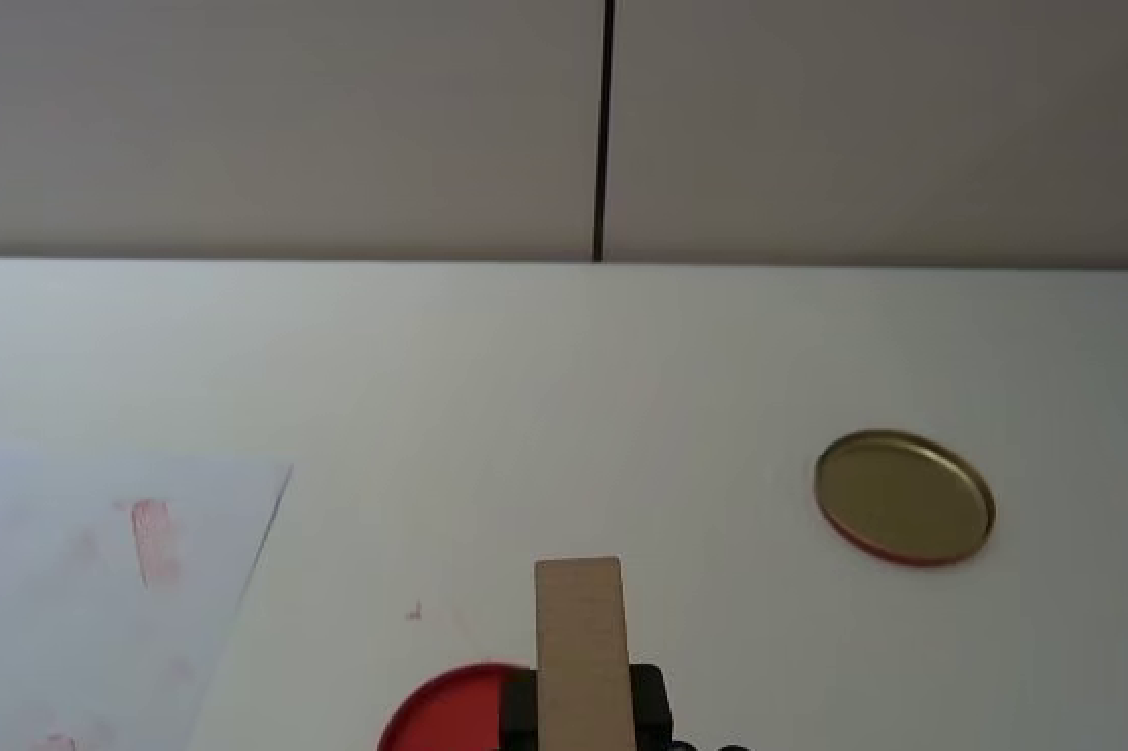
Question: distance between the gold lid at (905,494) and the stamp at (581,668) in inches?
Answer: My estimate is 7.9 in.

Question: Does the width of the gold lid exceed 2 in? Return a boolean.
Answer: True

Question: Which of the paper and the stamp is at the greater distance from the camera?
Answer: I think the paper.

